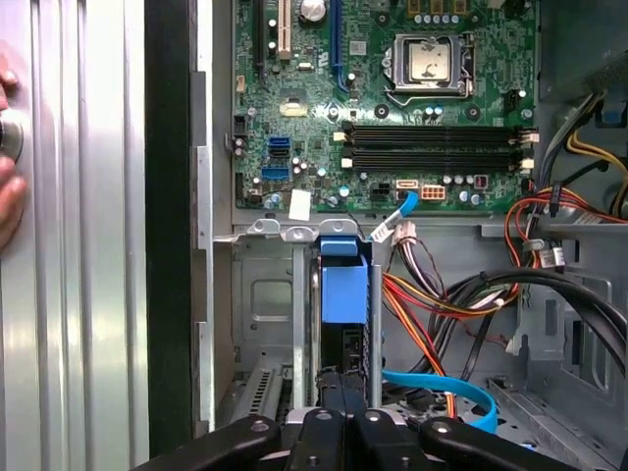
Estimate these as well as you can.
How much distance separates the camera from the spot at [211, 421] (centimetres)?

about 17.3 centimetres

Compared with the spot at [191, 351], is the spot at [258, 280] closer to the camera? (yes/no)

no

Find the real distance, not the image one, between the spot at [258, 280] and the spot at [509, 62]. In centimetres, please.

about 27.9 centimetres

If you measured from the camera, would the spot at [591, 255] or the spot at [283, 339] be closer?

the spot at [591, 255]

Estimate the distance from the camera to the spot at [509, 62]. In centimetres, please.

about 31.8 centimetres

Distance of the spot at [373, 170] from the lens (centimetres)?

about 31.5 centimetres

Let me check the distance from the spot at [283, 339] to the spot at [211, 421]. In centimetres, please.

about 16.7 centimetres

